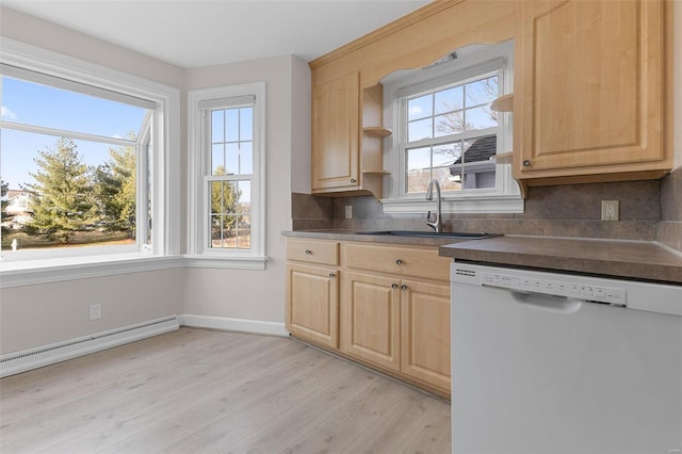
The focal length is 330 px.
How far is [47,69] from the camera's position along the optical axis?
2.51 meters

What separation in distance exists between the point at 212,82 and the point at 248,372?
8.56ft

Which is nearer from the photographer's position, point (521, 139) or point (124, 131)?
point (521, 139)

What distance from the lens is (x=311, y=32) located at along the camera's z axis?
8.57 ft

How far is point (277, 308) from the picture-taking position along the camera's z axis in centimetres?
302

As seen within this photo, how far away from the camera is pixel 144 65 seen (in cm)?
299

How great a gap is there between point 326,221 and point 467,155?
1.41 m

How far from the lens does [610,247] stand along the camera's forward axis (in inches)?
53.0

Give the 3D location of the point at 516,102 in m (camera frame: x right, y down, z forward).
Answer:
(0.96, -0.68, 1.83)

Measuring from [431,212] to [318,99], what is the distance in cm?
147

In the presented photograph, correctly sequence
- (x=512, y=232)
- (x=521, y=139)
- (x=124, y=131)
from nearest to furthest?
(x=521, y=139), (x=512, y=232), (x=124, y=131)

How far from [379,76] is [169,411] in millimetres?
2614

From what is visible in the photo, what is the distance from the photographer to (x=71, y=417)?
1.75 metres

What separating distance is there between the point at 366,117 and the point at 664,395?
2.38 m

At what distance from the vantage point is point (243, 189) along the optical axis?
3191 mm

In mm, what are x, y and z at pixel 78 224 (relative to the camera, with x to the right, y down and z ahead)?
(-2230, -23, 2838)

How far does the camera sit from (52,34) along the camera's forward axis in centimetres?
249

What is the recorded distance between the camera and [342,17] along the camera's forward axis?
7.93 ft

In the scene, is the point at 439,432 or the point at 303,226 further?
the point at 303,226

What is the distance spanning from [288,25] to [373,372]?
2.59 metres

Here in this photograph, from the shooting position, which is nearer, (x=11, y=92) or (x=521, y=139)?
(x=521, y=139)

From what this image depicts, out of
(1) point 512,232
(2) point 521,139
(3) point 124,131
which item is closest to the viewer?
(2) point 521,139

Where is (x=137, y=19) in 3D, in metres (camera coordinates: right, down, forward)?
(-1.49, -1.52, 2.45)
